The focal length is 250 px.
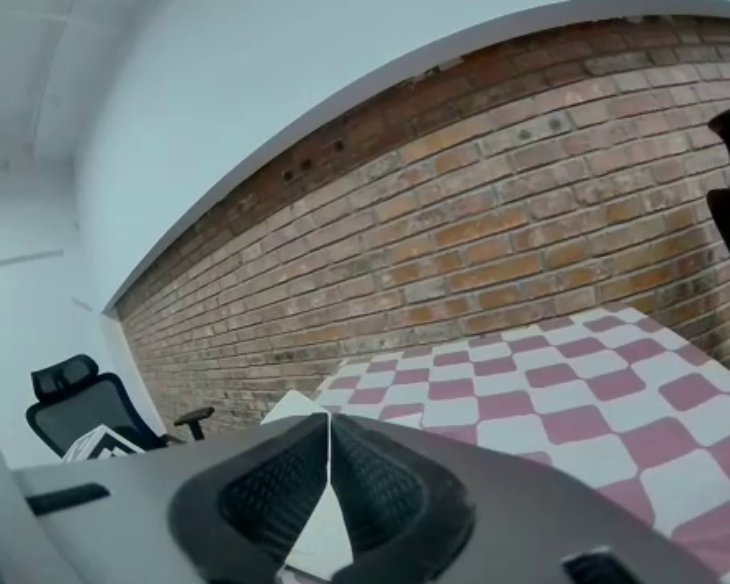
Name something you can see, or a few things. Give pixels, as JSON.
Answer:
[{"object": "notebook", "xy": [290, 408]}]

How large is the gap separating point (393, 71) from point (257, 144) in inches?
15.54

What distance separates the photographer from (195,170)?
678mm

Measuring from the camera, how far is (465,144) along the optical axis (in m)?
0.54

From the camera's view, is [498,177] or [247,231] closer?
[498,177]

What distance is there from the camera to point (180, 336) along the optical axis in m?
1.17

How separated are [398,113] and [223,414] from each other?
5.233 ft

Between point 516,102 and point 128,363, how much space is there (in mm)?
2994

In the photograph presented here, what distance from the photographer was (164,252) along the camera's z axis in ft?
3.48

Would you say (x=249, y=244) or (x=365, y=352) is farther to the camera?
(x=249, y=244)

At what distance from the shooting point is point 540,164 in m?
0.49

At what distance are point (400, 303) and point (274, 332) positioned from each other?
1.623 feet

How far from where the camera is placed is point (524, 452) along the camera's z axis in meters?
0.26

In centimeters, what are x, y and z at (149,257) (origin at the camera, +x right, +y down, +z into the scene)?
(-108.2, -17.7, 96.8)

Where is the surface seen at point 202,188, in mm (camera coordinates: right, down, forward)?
(-538, -352, 683)

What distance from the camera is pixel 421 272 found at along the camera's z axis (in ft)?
2.13

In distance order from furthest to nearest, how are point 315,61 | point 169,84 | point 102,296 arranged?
point 102,296, point 169,84, point 315,61

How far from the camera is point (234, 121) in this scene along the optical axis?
58.1cm
